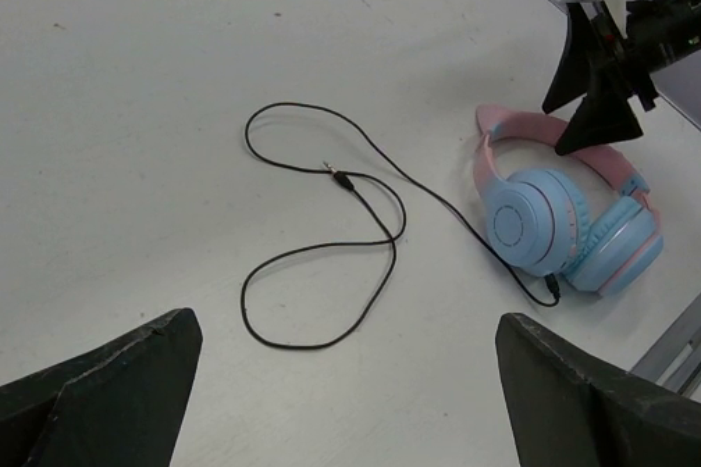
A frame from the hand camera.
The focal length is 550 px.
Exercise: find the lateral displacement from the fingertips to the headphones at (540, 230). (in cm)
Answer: 13.7 right
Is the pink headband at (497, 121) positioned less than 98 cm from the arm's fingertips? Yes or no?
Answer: yes
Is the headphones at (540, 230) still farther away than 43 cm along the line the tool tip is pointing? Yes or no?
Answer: no
